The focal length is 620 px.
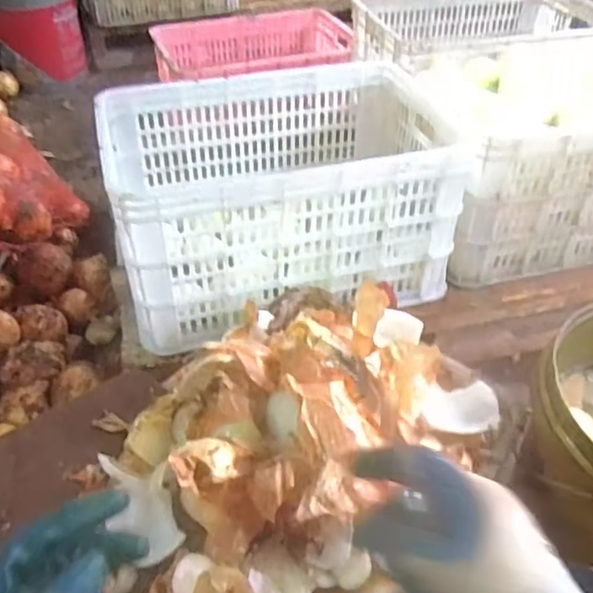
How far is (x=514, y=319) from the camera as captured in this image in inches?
45.13

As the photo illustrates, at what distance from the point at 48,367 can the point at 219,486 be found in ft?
2.065

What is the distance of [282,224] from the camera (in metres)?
0.875

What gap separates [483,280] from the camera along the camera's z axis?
109.5 centimetres

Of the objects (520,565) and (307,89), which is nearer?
(520,565)

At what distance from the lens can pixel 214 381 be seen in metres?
0.626

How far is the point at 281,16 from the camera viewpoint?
74.80 inches

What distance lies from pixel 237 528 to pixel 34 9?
6.493 ft

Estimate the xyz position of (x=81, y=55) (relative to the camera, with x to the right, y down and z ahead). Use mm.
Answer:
(-738, -828, 2118)

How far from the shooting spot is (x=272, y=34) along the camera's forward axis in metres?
1.900

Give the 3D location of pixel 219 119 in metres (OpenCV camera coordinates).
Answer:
(-0.141, -0.325, 1.132)

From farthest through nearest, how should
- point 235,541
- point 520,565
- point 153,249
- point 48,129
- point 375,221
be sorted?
point 48,129 → point 375,221 → point 153,249 → point 235,541 → point 520,565

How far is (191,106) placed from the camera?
3.582ft

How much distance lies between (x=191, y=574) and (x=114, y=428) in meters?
0.202

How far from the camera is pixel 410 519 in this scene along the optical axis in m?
0.315

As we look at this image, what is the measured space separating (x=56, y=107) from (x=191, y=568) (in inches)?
71.23

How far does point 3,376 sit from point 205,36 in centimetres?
117.2

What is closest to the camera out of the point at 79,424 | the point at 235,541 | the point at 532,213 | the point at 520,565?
the point at 520,565

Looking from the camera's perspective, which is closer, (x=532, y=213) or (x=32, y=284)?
(x=532, y=213)

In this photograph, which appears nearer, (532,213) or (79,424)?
(79,424)

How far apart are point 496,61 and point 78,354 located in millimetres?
953

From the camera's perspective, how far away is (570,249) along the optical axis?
1110 millimetres

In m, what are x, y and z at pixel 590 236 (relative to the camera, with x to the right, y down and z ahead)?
(0.520, -0.107, 1.095)
